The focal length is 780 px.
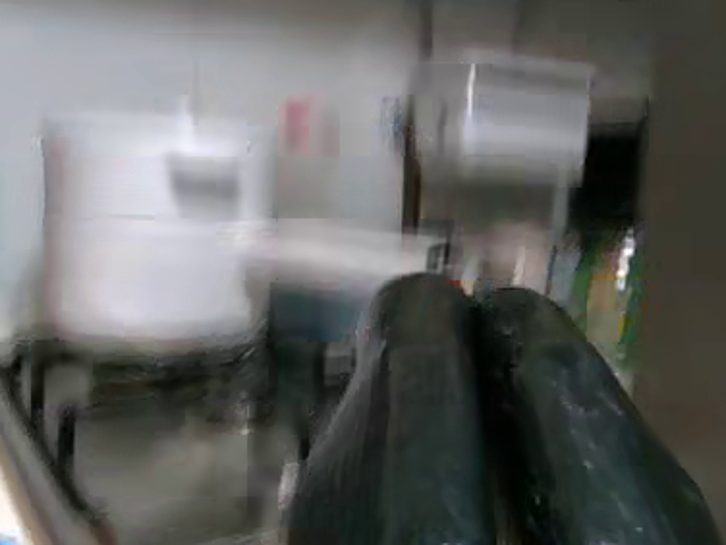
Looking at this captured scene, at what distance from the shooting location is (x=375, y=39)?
37.81 inches

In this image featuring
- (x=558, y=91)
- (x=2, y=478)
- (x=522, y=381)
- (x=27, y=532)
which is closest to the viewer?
(x=522, y=381)

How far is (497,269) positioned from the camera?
0.872 m

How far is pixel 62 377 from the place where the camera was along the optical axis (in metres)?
0.638

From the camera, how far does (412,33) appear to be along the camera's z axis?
98.9cm

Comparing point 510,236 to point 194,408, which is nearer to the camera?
point 194,408

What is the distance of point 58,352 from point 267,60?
400mm

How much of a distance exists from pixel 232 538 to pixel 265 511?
0.105ft

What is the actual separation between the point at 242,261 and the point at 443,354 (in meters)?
0.569

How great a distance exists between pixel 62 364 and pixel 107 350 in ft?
0.125

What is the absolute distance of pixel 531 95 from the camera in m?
0.945

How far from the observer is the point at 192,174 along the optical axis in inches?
23.53

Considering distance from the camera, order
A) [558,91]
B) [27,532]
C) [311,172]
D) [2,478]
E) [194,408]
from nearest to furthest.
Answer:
[27,532] < [2,478] < [194,408] < [311,172] < [558,91]

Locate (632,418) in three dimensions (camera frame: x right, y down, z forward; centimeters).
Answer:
(2.3, 1.3, 6.6)

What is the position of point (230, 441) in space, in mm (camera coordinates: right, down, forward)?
(-86, 110, 518)

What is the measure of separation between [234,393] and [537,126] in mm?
571

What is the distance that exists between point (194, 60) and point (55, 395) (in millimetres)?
414

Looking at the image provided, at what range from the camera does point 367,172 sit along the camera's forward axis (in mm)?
786

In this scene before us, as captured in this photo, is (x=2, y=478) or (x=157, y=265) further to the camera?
(x=157, y=265)

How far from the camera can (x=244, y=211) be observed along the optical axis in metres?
0.632

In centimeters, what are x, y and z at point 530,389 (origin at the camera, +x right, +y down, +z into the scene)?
(1.5, 1.0, 6.9)

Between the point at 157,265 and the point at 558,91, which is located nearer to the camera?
the point at 157,265

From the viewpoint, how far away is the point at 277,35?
0.895 m
